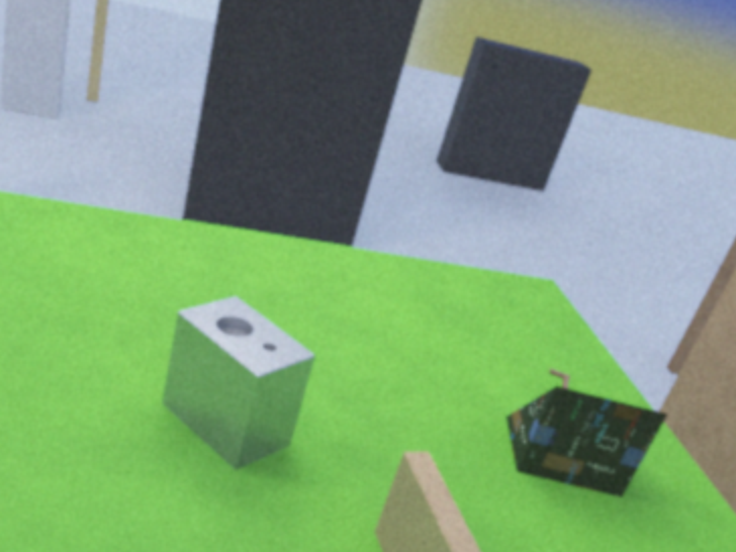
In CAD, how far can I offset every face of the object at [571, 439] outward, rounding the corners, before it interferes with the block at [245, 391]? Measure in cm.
13.8 cm.
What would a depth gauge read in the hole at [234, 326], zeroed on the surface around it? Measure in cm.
0.7 cm.
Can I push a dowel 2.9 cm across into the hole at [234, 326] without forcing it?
Nope.
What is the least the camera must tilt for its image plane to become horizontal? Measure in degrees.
65 degrees.
